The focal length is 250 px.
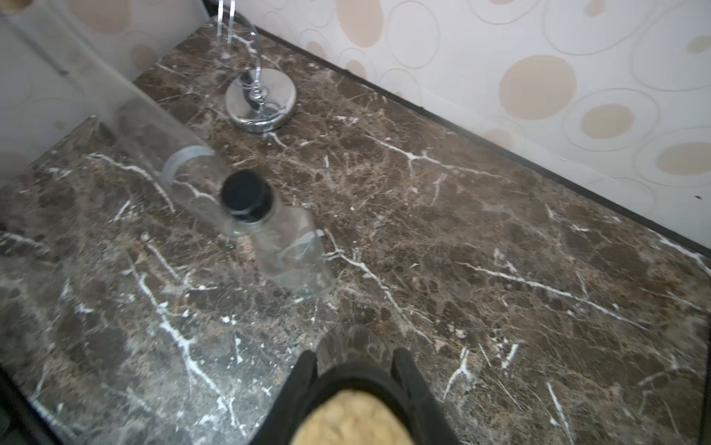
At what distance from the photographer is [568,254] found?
0.400 m

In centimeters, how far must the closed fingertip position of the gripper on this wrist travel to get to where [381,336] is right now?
28.7

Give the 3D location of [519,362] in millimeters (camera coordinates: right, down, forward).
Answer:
(230, 184, 347)

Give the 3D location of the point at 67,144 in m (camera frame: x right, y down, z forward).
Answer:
(-0.562, -0.139, 0.487)

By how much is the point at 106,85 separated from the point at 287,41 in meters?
0.528

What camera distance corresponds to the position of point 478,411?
1.073ft

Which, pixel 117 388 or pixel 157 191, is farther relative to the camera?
pixel 157 191

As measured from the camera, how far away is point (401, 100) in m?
0.533

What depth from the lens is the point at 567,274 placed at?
1.276ft

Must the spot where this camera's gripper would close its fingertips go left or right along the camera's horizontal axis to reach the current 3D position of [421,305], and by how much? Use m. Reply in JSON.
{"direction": "right", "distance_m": 0.100}

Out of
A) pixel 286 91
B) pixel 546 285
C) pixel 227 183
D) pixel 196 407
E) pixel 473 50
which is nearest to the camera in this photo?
pixel 227 183

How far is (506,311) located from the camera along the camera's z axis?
1.216 feet

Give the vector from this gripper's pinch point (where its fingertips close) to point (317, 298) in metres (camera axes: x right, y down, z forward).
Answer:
(-0.056, 0.059, 0.284)

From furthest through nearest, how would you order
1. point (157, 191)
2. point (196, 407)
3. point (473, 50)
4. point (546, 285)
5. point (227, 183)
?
point (157, 191) > point (473, 50) > point (546, 285) > point (196, 407) > point (227, 183)

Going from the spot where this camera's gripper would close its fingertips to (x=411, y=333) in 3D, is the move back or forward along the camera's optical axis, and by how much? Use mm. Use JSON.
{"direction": "forward", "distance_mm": 266}

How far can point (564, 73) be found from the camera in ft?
1.191

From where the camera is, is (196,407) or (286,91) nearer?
(196,407)

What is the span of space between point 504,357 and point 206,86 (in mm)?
720

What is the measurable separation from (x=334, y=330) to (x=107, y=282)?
0.367 meters

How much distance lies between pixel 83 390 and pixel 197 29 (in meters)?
0.703

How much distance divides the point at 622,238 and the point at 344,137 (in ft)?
1.639

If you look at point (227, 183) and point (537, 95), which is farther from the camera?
point (537, 95)

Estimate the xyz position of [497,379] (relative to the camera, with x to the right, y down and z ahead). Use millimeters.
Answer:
(195, 202, 340)

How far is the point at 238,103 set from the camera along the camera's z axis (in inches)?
19.46

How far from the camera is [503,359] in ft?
1.143

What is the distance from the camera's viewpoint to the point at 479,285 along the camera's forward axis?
15.13 inches

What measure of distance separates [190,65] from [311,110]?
311 mm
